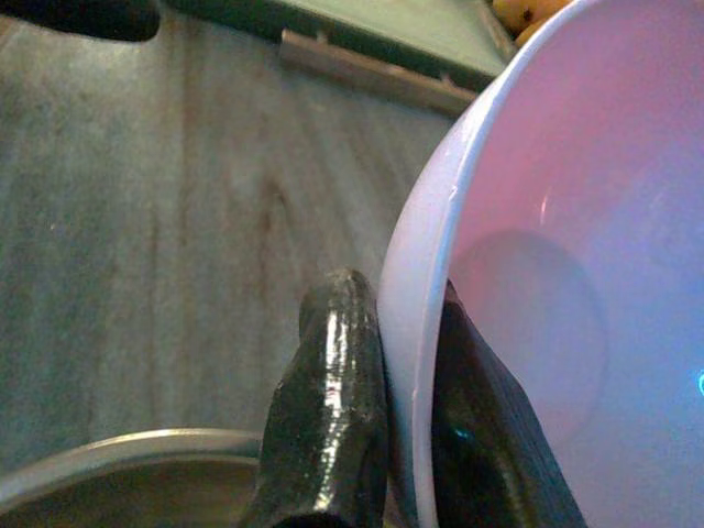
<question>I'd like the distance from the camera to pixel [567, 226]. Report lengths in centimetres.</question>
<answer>13.7 cm</answer>
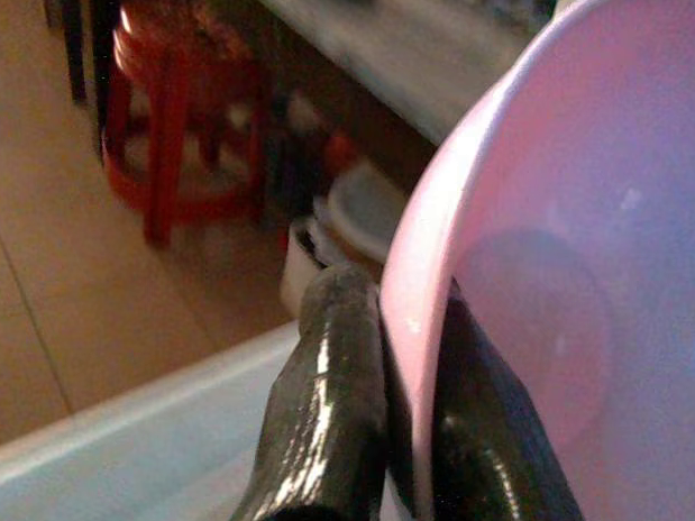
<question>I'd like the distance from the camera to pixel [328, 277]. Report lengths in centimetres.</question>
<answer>8.0 cm</answer>
